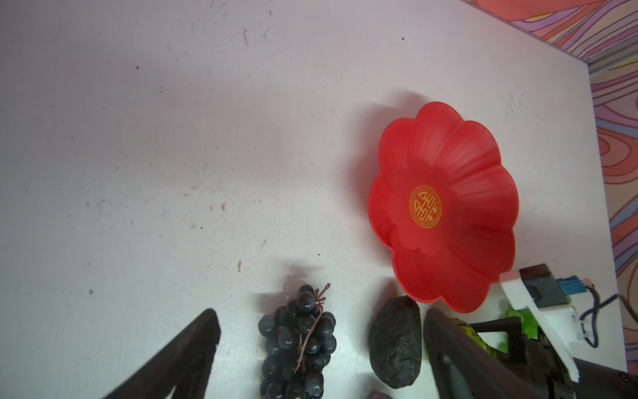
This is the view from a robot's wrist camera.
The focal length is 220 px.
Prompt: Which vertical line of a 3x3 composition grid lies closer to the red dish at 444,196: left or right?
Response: right

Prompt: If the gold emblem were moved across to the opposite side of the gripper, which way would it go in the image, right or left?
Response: left

